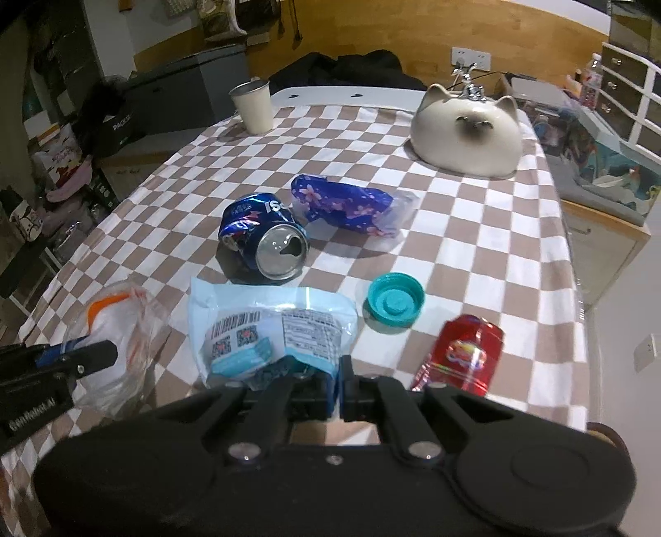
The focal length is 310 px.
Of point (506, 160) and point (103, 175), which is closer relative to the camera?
point (506, 160)

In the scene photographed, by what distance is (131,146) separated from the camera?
1334mm

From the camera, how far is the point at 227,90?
1187 millimetres

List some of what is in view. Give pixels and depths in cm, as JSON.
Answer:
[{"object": "pale cup", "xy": [253, 106], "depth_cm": 49.5}, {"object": "purple flowered packet", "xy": [347, 205], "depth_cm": 28.8}, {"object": "teal lid", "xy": [395, 302], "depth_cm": 26.4}, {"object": "crushed blue can", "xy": [265, 240], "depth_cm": 26.7}, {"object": "light blue wrapper", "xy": [273, 326], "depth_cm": 12.4}, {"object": "red can", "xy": [467, 351], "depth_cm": 20.4}]

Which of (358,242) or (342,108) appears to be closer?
(358,242)

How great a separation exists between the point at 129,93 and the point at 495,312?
192.3 cm

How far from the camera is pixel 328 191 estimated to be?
0.948ft

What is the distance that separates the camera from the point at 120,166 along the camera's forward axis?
136.1 centimetres

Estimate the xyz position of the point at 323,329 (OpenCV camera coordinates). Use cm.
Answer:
(-0.6, 1.8, 13.1)

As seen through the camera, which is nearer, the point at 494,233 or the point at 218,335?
the point at 218,335

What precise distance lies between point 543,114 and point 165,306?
1110 mm

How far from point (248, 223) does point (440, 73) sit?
1.24 m

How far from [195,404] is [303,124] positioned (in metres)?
0.58

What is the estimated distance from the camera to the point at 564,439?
4.8 cm

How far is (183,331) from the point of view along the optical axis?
27.3cm

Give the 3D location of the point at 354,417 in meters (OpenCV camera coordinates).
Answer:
(0.005, 0.042, 0.093)

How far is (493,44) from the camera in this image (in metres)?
0.82

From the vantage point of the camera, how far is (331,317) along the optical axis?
14.2 centimetres
